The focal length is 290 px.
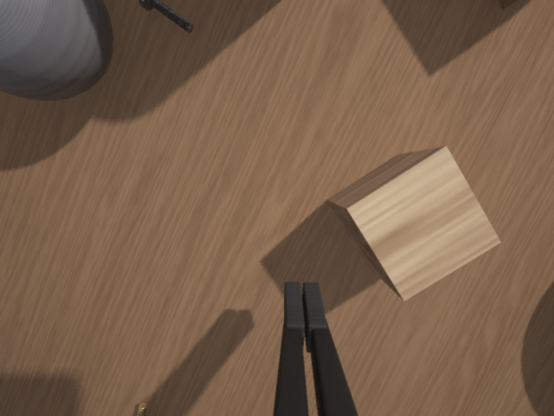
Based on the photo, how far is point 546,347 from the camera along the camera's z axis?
156 mm

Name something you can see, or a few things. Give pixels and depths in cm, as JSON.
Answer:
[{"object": "bolt", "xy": [167, 13], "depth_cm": 13.0}, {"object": "ball", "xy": [53, 47], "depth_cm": 9.7}, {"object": "block", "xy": [415, 219], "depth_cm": 10.6}]

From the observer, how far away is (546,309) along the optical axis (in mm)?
154

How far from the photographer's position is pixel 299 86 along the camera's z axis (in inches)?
5.52

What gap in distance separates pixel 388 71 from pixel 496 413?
19.0 centimetres

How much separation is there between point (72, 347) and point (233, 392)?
0.287 feet

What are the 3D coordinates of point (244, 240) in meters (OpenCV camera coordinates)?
(-0.016, 0.016, 0.148)

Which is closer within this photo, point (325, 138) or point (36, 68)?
point (36, 68)

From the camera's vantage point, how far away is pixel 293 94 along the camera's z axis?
14.1 centimetres

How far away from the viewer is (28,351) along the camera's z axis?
0.502ft

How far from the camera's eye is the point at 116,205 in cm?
14.5

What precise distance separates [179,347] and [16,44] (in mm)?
142

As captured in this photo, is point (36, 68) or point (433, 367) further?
point (433, 367)

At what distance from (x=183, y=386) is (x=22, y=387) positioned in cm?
8.5

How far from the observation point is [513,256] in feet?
0.493

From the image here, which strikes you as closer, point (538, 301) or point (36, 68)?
point (36, 68)

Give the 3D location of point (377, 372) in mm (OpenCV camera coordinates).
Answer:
(54, 88, 156)

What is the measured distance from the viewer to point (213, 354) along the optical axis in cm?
15.4
